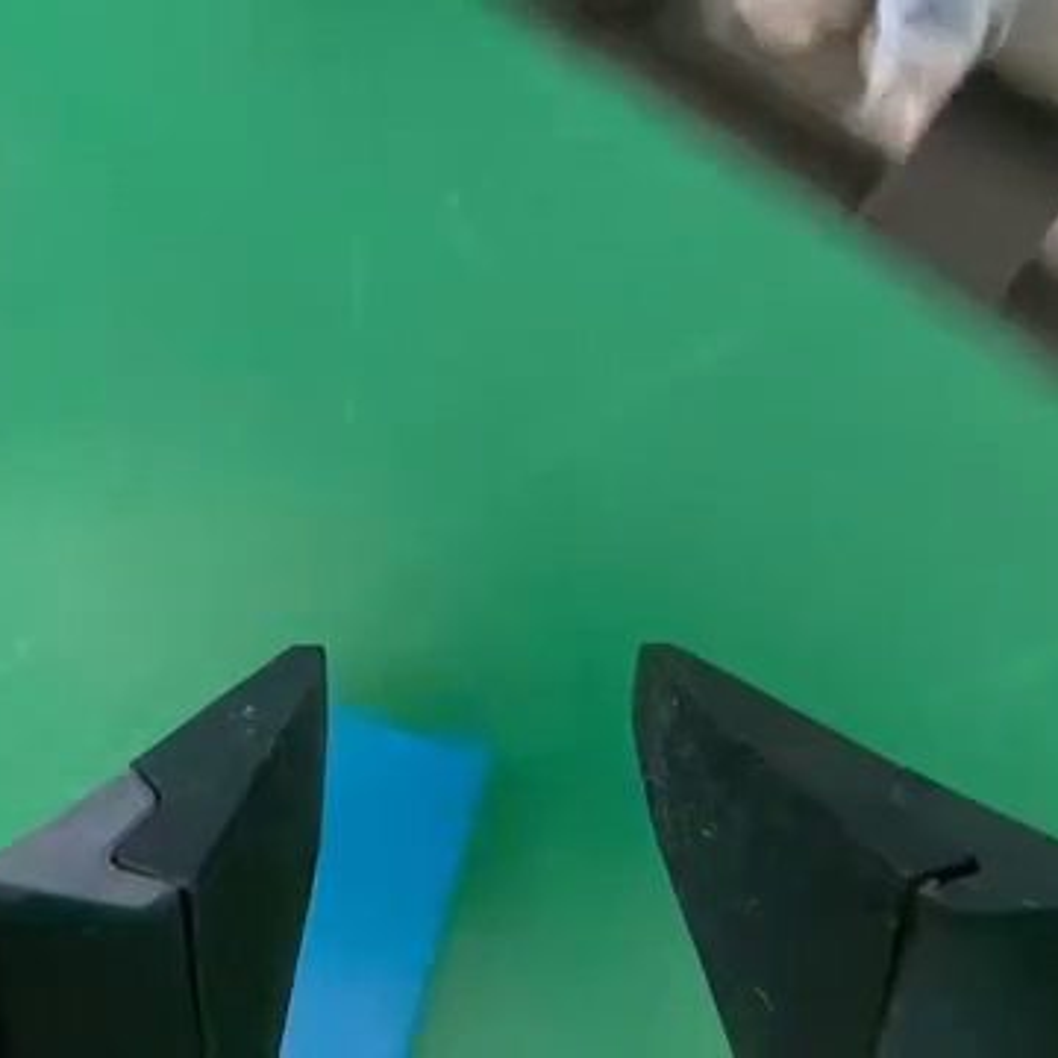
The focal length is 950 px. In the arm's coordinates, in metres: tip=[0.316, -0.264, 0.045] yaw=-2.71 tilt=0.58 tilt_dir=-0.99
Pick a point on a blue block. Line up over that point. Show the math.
Blue block: at (389, 880)
Where the gripper would land: (487, 716)
Gap right in the image ≈ -0.015 m
Gap up in the image ≈ -0.024 m
Image right, in the arm's axes = (cos(yaw), sin(yaw)) = (cos(-2.71), sin(-2.71)) = (-0.908, -0.418)
Image up, in the arm's axes = (-sin(yaw), cos(yaw)) = (0.418, -0.908)
Move = gap right * image right + gap up * image up = -0.015 * (-0.908, -0.418) + (-0.024) * (0.418, -0.908) = (0.004, 0.028) m
New position = tip + move = (0.316, -0.264) + (0.004, 0.028) = (0.320, -0.236) m
Length of the move = sqrt(0.004^2 + 0.028^2) = 0.028 m
Lined up before moving (within 0.02 m)? 0.028 >= 0.02, so no
